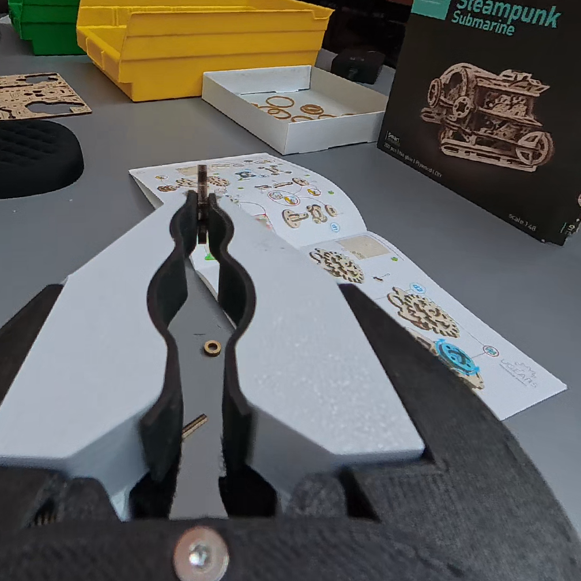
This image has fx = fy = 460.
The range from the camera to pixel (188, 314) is 261 millimeters.
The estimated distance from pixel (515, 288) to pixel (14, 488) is 332 millimeters.
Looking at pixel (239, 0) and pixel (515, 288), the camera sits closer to pixel (515, 288).
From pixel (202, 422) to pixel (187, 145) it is 312 millimeters.
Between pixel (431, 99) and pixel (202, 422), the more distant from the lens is pixel (431, 99).
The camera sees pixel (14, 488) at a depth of 58 millimeters.
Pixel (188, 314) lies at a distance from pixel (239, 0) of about 648 millimeters.
